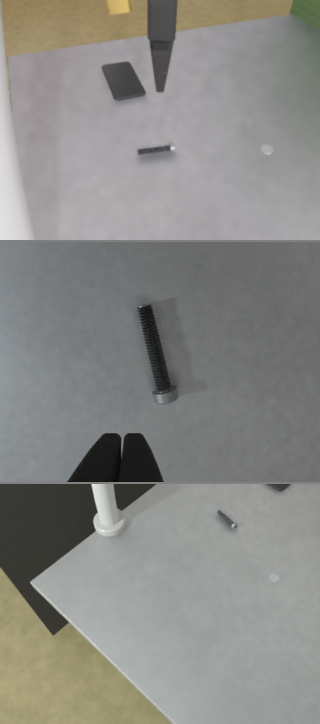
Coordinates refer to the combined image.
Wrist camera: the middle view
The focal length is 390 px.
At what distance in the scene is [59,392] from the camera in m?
0.29

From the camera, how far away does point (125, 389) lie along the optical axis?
0.950 feet

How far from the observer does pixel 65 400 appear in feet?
0.94

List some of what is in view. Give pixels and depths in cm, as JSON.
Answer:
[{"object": "bolt", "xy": [157, 357], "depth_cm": 27.2}]

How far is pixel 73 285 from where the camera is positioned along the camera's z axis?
272mm

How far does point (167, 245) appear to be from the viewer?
0.27 metres
